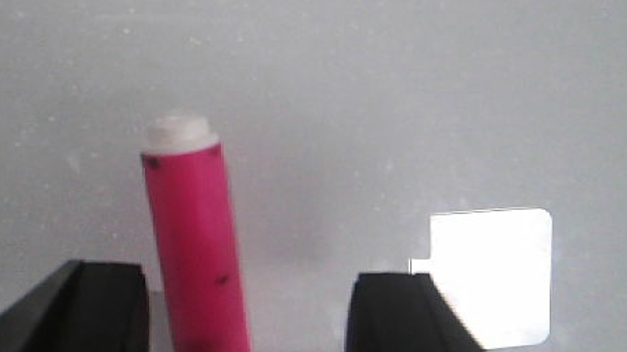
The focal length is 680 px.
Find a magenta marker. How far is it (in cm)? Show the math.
Pixel: (182, 159)
Endpoints: (170, 320), (243, 308)
Span in the image = √((243 - 170)² + (320 - 308)²) = 74 px
True span ≈ 1.4 cm
Distance = focal length · true span / span in the image = 680 · 1.4 / 74 = 12.9 cm
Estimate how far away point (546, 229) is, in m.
0.147
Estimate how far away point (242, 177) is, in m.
0.140
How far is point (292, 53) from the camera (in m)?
0.137
